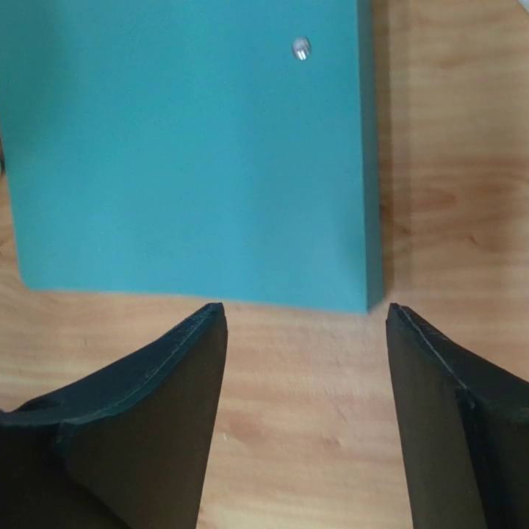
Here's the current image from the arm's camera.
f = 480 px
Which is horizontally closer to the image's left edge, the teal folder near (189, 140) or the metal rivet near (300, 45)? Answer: the teal folder
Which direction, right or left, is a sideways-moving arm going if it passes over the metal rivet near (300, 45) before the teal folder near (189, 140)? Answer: left
